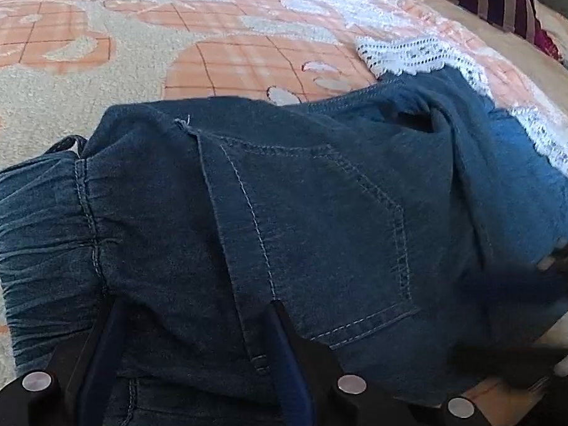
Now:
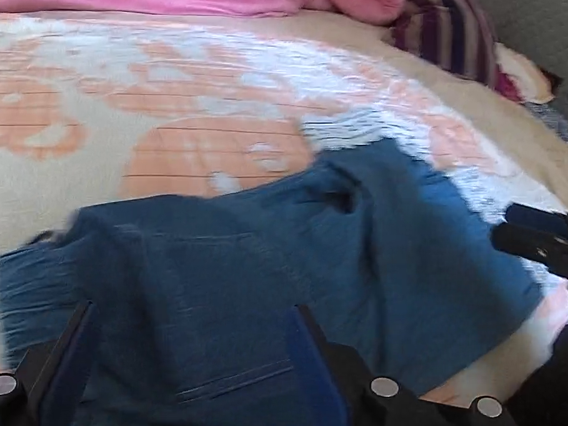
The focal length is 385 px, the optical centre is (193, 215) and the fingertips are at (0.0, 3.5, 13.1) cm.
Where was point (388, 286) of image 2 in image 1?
[482, 219]
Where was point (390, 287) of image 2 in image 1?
[484, 221]
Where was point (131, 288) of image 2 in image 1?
[187, 208]
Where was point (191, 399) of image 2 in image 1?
[271, 365]
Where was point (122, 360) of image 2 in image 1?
[179, 315]
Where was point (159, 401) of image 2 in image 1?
[229, 369]
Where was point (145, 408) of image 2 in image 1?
[212, 378]
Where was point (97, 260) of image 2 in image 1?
[138, 172]
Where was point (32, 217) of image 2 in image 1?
[51, 133]
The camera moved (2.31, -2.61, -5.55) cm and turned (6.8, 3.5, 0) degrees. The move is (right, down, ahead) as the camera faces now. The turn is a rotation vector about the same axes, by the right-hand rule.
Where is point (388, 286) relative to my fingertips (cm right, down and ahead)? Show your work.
In image 1: (482, 219)
Lens distortion: too large to triangulate
Estimated depth ≈ 26.1 cm
Right of the camera ≈ 14.8 cm
Down from the camera ≈ 5.4 cm
From the fingertips = (right, down, depth) - fingertips = (14.8, 5.4, 26.1) - (0.0, 3.5, 13.1) = (14.8, 1.9, 13.0) cm
Would the fingertips close on that exact spot? no
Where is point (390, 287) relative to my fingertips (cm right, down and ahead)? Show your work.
In image 1: (484, 221)
Lens distortion: too large to triangulate
Estimated depth ≈ 26.0 cm
Right of the camera ≈ 14.9 cm
Down from the camera ≈ 5.5 cm
From the fingertips = (right, down, depth) - fingertips = (14.9, 5.5, 26.0) - (0.0, 3.5, 13.1) = (14.9, 2.0, 12.9) cm
Would the fingertips close on that exact spot? no
